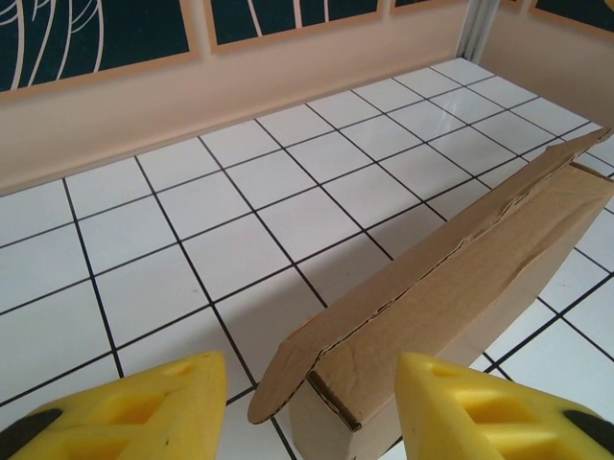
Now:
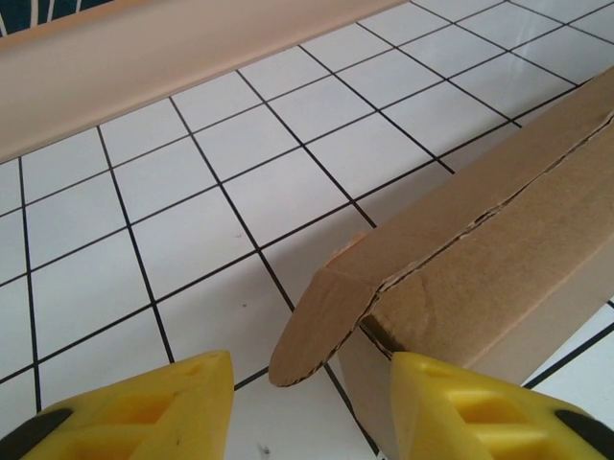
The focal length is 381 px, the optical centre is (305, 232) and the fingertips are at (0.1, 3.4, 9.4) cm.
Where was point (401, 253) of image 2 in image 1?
[334, 330]
